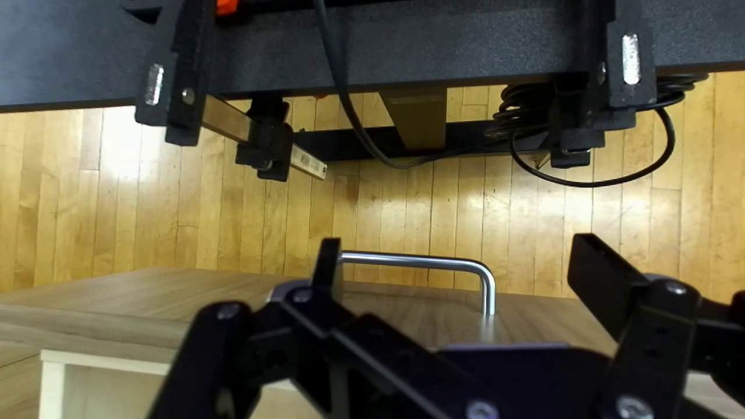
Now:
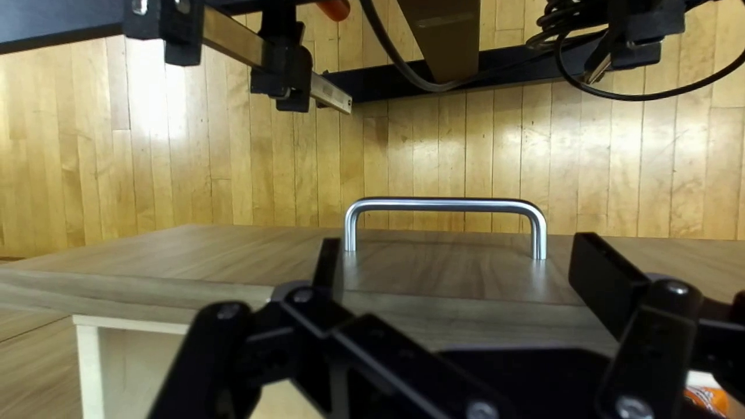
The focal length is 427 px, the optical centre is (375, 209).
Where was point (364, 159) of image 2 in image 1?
[334, 215]
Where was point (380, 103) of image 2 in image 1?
[353, 163]
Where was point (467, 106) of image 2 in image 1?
[434, 171]
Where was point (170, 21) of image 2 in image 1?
[176, 111]
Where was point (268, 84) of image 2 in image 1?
[252, 157]
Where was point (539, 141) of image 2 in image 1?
[500, 208]
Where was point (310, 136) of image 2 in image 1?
[282, 189]
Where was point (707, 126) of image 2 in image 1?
[649, 204]
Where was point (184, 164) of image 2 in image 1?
[151, 208]
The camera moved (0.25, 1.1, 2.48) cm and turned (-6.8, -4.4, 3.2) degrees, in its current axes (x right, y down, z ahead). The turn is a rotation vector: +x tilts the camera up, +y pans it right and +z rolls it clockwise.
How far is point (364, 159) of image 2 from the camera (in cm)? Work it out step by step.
Match in image 1: (334, 215)
Lens distortion: small
Without the rotation = (334, 215) rotated by (6.8, 4.4, -3.2) degrees = (366, 166)
Disparity in y = 166 - 159 = 7 px, too small to triangulate
Depth by eye ≈ 98.4 cm
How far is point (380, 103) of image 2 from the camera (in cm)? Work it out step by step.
Match in image 1: (353, 163)
Lens distortion: small
Without the rotation = (353, 163) rotated by (6.8, 4.4, -3.2) degrees = (382, 111)
Disparity in y = 111 - 103 = 8 px, too small to triangulate
Depth by eye ≈ 97.7 cm
